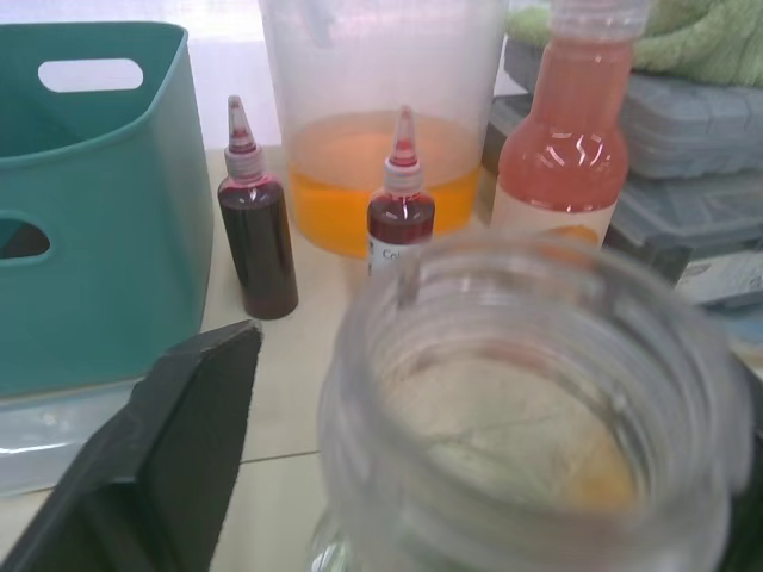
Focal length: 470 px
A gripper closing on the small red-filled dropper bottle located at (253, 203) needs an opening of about 36 millimeters.
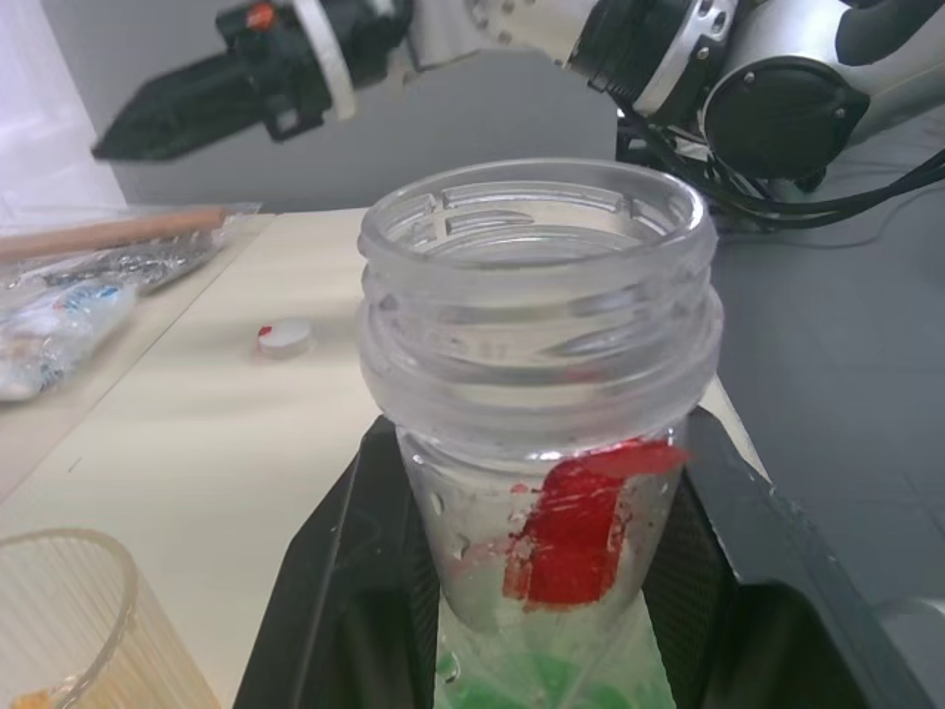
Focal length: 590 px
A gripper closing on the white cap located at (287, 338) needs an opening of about 35 millimeters.
